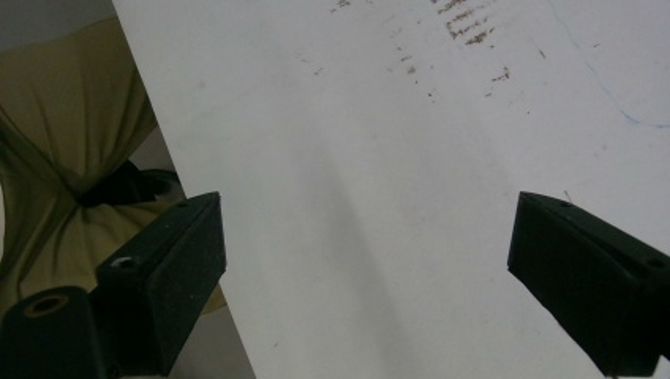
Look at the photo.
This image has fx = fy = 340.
The spot at <57, 229> or the spot at <174, 26>: which one is farther away from the camera?
[1] the spot at <57, 229>
[2] the spot at <174, 26>
[1] the spot at <57, 229>
The spot at <71, 152> or the spot at <615, 90>: which one is farther away from the camera?
[1] the spot at <71, 152>
[2] the spot at <615, 90>
[1] the spot at <71, 152>
How far does the white sheet at pixel <395, 196> lie from the point of view of this shot?
[1] 233 millimeters
[2] 154 millimeters
[3] 354 millimeters
[1] 233 millimeters
From this vantage point, how far off is the spot at <365, 188>?
[1] 365 millimeters
[2] 235 millimeters
[2] 235 millimeters
What depth does the camera see the spot at <289, 318> at?
[1] 224 millimeters
[2] 151 millimeters
[3] 102 millimeters
[1] 224 millimeters
Measure how far the white sheet at pixel <395, 196> and the spot at <289, 318> are from each other.
[1] 49 millimeters
[2] 22 millimeters
[3] 10 millimeters
[4] 107 millimeters
[4] 107 millimeters
Estimate the distance from the camera to the spot at <636, 191>.
[1] 228 millimeters
[2] 475 millimeters
[1] 228 millimeters
How much is the distance from the spot at <71, 152> to the spot at <57, 229>?
[1] 99 millimeters
[2] 158 millimeters
[1] 99 millimeters
